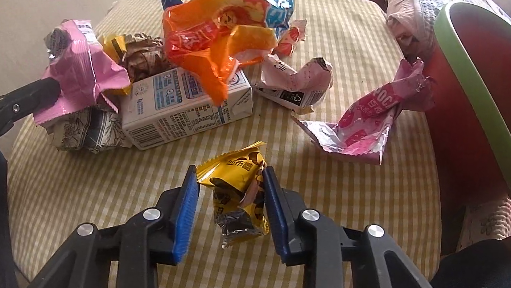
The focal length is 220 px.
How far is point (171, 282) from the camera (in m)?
0.128
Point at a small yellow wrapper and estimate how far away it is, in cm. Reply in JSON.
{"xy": [240, 186], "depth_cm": 11.7}
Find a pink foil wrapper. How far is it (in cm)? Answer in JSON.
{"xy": [370, 121], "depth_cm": 16.7}
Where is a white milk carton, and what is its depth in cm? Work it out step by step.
Position in the image: (185, 110)
Endpoints: (121, 121), (248, 80)
Apparent size = sqrt((248 - 121)^2 + (121 - 80)^2) = 133 px
True size: about 10.9 cm
Distance from the camera = focal length * true size / apparent size = 220 * 10.9 / 133 = 18.0 cm
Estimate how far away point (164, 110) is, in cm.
16.9
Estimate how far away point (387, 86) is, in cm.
15.0
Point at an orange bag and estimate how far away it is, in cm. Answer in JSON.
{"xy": [218, 33], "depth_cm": 16.2}
